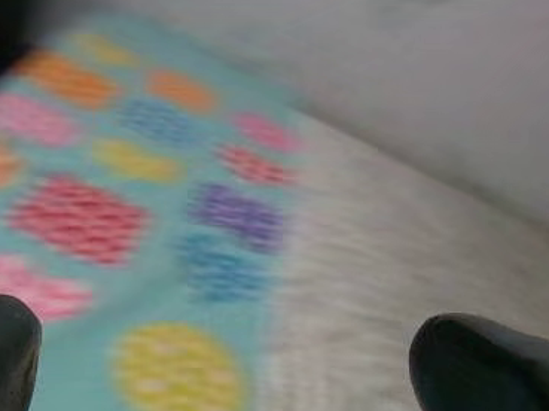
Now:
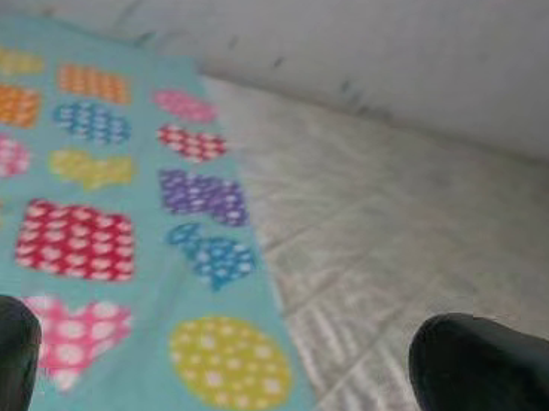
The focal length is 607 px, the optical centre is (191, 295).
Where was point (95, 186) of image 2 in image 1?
[129, 178]
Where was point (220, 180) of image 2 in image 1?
[262, 207]
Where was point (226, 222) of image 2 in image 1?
[245, 245]
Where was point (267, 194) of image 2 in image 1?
[313, 234]
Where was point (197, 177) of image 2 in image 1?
[237, 197]
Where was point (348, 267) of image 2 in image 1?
[368, 326]
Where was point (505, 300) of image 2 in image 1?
out of view
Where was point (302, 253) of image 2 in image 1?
[320, 298]
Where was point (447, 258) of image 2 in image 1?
hidden
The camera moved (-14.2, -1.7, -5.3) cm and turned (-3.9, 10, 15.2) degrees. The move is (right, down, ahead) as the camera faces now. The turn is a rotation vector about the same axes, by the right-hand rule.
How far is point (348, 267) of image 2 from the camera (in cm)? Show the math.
Match in image 1: (368, 326)
Lens distortion: small
Corrected for the turn = (368, 326) rotated by (3.9, -10, -15.2) degrees = (255, 252)
Shift in x = 255 - 348 = -93 px
Pixels from centre = 255 - 191 = 64 px
Depth = (focal length × move right - pixels from centre × move ahead) / shift = (607 × (-14.2) - 64 × (-5.3)) / (-93) = (-8619.4 - (-339.2)) / (-93) = -8280.2 / (-93) = 89.0 cm
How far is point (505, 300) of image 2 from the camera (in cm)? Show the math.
Match in image 1: out of view, so can't triangulate
Estimated depth ≈ 95.5 cm
